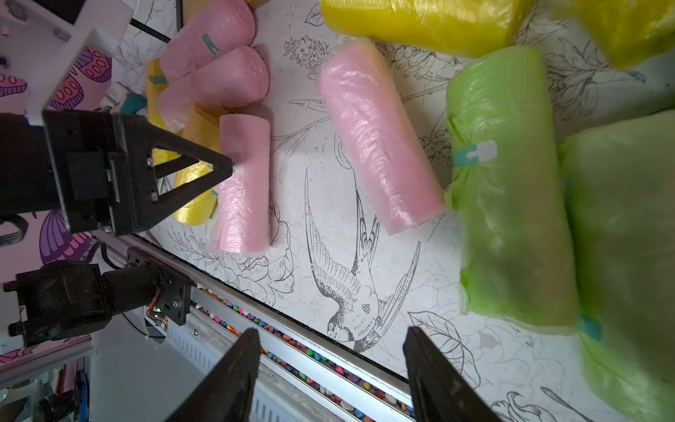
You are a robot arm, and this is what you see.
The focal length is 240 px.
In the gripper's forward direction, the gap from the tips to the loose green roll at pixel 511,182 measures two inches.
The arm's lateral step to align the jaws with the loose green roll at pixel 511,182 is four inches right.
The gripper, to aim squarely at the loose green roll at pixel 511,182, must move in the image up.
